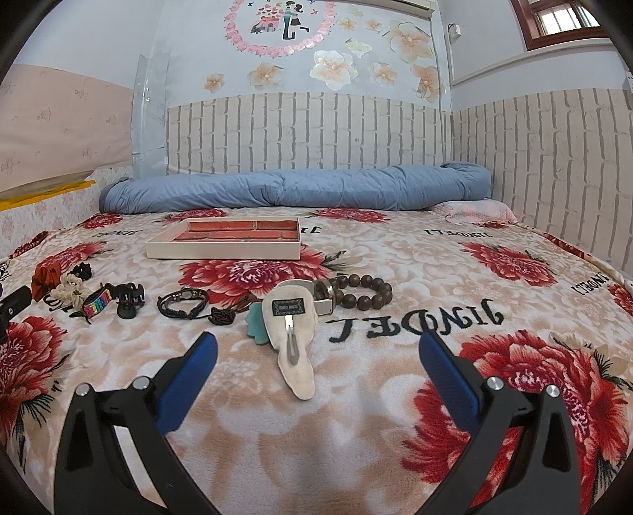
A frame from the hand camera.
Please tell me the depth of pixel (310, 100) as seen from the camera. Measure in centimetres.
120.8 centimetres
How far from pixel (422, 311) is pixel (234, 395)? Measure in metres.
0.242 metres
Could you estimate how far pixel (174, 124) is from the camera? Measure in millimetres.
1177 millimetres
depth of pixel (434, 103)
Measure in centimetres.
122.2 centimetres
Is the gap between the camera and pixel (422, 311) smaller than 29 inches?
yes
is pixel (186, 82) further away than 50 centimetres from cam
yes
